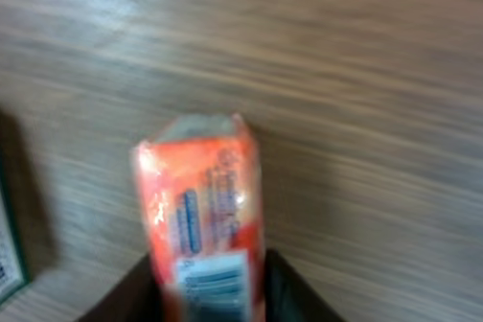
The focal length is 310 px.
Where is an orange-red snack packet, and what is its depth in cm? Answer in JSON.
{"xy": [195, 163], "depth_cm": 6.9}
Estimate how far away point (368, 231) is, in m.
0.114
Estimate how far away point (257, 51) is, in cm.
10.7
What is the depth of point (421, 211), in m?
0.108
